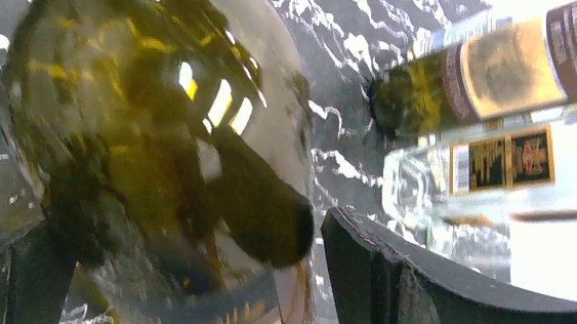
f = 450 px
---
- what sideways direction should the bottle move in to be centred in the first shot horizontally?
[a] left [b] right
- a
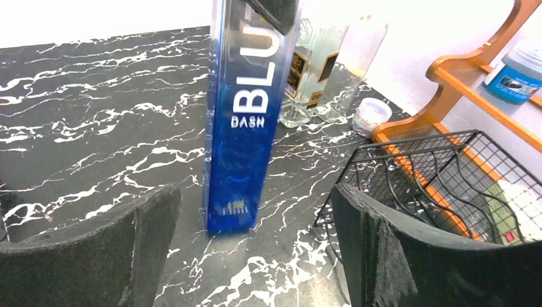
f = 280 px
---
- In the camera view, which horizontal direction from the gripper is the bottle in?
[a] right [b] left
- a
